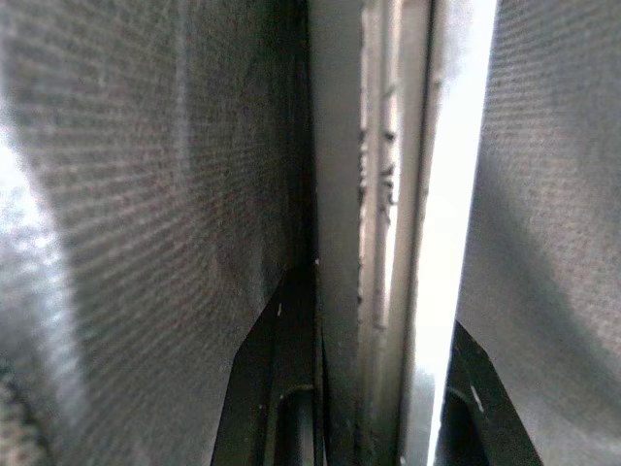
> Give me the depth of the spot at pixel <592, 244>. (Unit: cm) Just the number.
9.3
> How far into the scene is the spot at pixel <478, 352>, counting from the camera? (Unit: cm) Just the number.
7.1
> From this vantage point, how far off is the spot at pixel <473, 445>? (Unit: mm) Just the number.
58
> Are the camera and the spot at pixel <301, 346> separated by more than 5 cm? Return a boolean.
true
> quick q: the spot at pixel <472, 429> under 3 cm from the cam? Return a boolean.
false
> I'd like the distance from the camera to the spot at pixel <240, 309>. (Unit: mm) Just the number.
93
